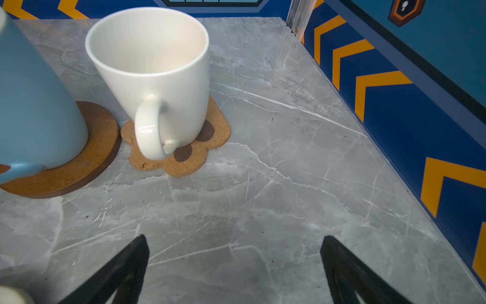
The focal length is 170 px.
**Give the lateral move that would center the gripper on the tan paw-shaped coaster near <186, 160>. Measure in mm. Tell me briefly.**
That's 54 millimetres left.

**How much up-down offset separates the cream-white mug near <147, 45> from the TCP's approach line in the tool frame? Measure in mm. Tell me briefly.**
Go 94 millimetres up.

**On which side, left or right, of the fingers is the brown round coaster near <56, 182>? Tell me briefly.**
Pretty sure it's left.

